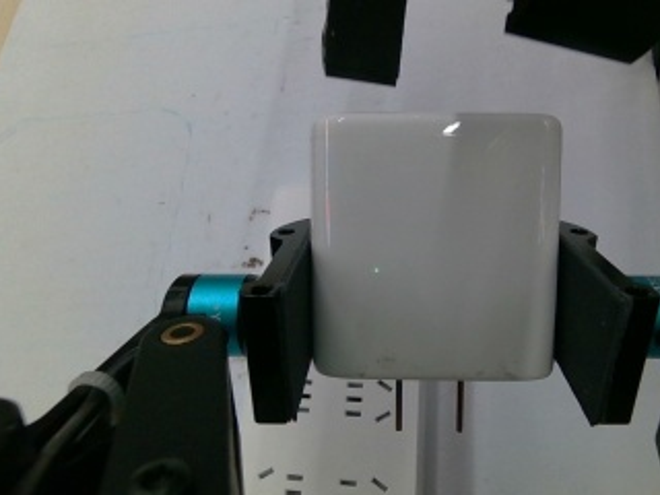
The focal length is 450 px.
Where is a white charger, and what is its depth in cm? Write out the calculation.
Pixel: (438, 184)
Edges: (436, 116), (436, 378)
Size in pixels = 378 - 116 = 262 px
True size ≈ 5.1 cm
Depth = focal length × true size / size in pixels = 450 × 5.1 / 262 = 8.8 cm
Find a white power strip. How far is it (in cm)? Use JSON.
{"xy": [341, 452], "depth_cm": 20.2}
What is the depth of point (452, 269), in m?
0.087
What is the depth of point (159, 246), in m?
0.287
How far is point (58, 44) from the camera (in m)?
0.364
